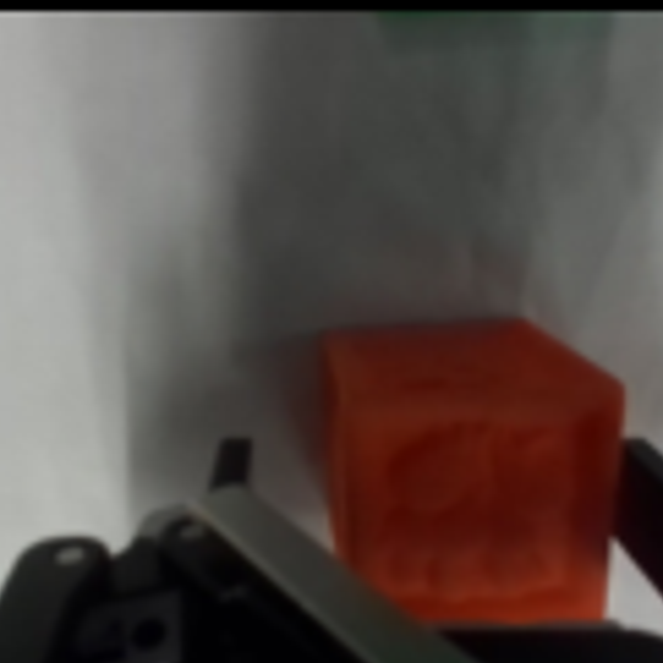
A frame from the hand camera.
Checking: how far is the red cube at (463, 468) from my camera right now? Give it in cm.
13.4 centimetres
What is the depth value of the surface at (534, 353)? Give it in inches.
6.2 inches
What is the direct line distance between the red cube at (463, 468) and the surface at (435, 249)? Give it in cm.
6.0 centimetres
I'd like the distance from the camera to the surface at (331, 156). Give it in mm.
162 millimetres
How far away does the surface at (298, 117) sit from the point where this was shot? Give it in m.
0.159 metres
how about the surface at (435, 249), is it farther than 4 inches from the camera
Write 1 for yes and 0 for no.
1
